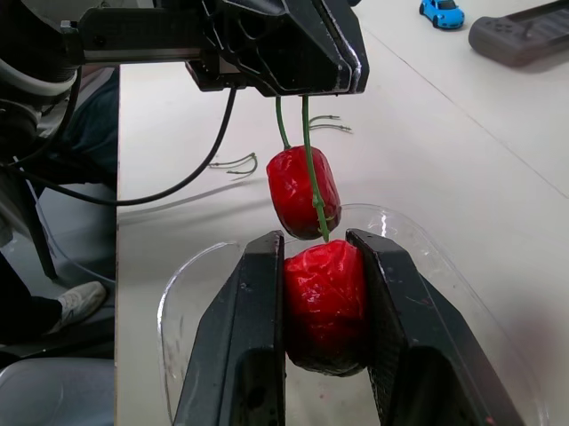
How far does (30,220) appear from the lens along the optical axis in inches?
35.23

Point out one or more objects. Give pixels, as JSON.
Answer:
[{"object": "green stem", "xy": [308, 133]}]

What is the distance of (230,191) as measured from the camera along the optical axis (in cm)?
33.1

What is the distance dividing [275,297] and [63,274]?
1.191 m

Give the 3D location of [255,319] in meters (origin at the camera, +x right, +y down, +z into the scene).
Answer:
(-0.005, 0.019, 0.061)

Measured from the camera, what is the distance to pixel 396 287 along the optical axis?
65 millimetres

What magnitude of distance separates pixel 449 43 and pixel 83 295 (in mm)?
1059

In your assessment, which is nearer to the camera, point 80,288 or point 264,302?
point 264,302

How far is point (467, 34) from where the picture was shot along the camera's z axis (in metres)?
0.518

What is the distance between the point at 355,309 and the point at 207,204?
0.266 meters

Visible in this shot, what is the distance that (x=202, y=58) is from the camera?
152 millimetres

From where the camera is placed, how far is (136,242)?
302 mm

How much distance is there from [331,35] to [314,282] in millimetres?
54

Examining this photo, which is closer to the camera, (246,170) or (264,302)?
(264,302)

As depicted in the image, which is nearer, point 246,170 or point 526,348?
point 526,348

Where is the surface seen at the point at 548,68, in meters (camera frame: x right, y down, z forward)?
(0.338, -0.185, 0.440)

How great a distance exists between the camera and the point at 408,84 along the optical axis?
1.425ft

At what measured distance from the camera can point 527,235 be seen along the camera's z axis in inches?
10.75
